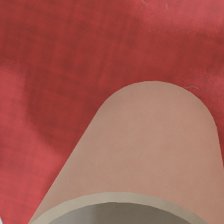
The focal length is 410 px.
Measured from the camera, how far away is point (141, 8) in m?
0.19

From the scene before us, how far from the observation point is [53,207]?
0.11 meters

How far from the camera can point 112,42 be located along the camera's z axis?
0.658ft

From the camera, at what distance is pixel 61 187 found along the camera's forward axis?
0.395 ft

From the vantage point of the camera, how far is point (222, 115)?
203 mm

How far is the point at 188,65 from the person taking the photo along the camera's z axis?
198mm

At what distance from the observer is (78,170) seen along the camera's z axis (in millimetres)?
125

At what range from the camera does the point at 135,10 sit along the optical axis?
194 millimetres
